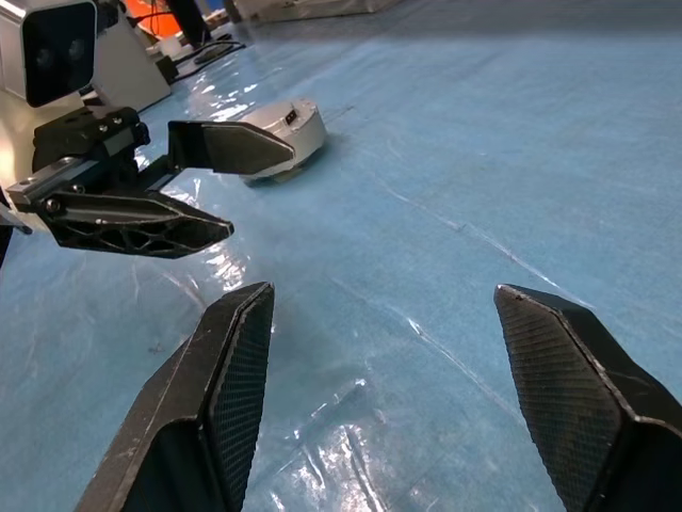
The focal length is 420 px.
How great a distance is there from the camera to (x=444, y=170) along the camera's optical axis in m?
0.28

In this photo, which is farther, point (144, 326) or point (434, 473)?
point (144, 326)

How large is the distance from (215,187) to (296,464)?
0.982 feet

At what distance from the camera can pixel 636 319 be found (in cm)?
15.8

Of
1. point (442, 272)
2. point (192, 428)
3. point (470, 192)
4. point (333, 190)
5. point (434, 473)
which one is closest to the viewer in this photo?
point (192, 428)

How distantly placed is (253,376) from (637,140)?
25.7 centimetres

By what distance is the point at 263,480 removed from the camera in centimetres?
16.3

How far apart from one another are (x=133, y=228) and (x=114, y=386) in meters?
0.13

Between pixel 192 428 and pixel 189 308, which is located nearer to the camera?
pixel 192 428

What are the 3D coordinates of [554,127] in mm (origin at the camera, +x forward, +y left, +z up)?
(273, -141, 87)

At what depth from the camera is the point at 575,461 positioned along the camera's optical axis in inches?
2.72

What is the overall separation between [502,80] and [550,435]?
0.35 meters

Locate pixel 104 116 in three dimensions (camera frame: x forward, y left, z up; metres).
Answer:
(0.200, 0.111, 0.069)

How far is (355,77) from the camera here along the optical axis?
1.664ft

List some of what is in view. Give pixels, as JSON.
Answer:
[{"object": "round silver motor housing", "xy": [285, 138]}]

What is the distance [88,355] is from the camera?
10.91 inches

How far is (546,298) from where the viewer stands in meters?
0.09

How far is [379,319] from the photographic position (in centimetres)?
20.3
